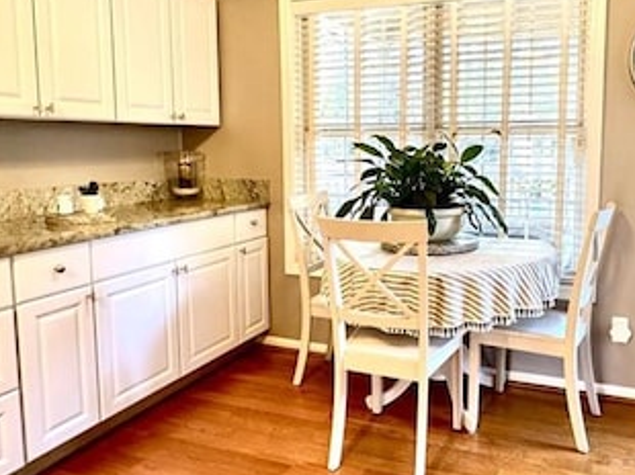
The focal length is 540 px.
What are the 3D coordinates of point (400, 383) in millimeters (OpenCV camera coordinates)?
(430, 709, 2686)

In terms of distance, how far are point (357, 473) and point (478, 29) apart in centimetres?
213

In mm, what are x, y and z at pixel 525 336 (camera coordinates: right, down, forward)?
(873, 407, 2178)

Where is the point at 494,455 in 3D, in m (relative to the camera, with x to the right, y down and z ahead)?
(0.74, 0.88, 2.19)

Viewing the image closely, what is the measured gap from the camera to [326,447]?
236 cm

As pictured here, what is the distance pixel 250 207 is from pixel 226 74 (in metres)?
0.84

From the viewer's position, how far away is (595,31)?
91.2 inches

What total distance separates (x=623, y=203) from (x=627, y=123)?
0.38 meters

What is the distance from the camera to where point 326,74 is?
10.1 feet

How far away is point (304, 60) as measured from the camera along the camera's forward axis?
10.3 ft

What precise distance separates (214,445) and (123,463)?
0.34m

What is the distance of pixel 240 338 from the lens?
323 centimetres

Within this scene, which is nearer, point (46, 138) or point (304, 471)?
point (304, 471)

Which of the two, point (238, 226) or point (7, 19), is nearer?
point (7, 19)

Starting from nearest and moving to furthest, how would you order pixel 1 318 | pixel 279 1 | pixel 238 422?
pixel 1 318, pixel 238 422, pixel 279 1

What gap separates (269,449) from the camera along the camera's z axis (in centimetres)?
238

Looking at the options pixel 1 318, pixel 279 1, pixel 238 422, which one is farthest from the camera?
pixel 279 1

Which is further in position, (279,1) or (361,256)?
(279,1)

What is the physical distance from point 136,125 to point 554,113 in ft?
7.66

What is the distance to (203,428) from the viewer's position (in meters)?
2.59

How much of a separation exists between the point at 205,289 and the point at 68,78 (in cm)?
118

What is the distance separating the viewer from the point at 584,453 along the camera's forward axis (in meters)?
2.14

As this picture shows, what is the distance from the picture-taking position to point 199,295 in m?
2.90
